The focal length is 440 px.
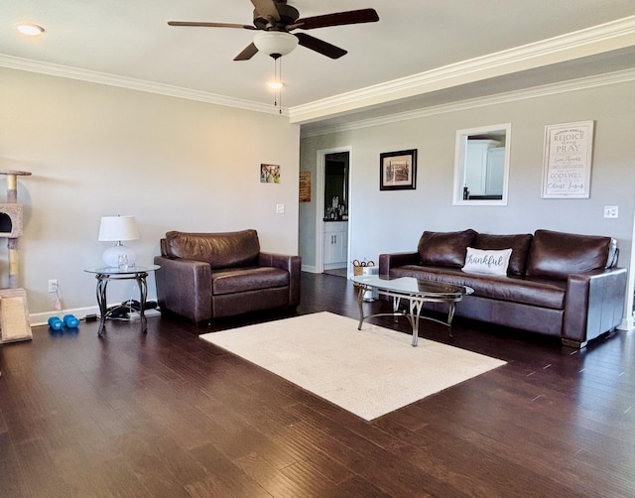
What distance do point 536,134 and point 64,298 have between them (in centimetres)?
517

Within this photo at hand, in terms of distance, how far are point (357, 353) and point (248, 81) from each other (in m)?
3.01

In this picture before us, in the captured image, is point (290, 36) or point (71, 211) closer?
point (290, 36)

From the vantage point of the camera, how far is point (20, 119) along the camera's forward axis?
3969 mm

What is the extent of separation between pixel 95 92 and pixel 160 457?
3.79 meters

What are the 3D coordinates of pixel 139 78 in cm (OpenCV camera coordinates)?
(-184, -176, 451)

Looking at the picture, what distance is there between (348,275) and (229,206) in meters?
2.33

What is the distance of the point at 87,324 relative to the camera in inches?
164

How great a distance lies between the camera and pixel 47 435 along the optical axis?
2.12 m

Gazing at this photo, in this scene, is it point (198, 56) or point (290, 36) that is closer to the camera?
point (290, 36)

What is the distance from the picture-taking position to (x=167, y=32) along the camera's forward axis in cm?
327

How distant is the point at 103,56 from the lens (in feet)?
12.5

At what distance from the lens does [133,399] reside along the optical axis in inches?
99.6

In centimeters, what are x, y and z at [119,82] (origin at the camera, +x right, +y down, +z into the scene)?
(-202, -170, 447)

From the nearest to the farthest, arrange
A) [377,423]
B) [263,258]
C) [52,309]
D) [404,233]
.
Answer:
[377,423] → [52,309] → [263,258] → [404,233]

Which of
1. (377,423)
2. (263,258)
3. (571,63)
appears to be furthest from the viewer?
(263,258)

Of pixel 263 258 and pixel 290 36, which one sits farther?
pixel 263 258

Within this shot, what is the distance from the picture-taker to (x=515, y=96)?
15.8ft

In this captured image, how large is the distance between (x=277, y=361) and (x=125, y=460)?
54.1 inches

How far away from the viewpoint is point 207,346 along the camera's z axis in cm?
352

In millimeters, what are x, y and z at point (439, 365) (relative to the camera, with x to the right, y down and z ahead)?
(864, 828, 3105)

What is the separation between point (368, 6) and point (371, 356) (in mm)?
2427

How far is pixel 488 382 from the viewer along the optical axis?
2832 mm
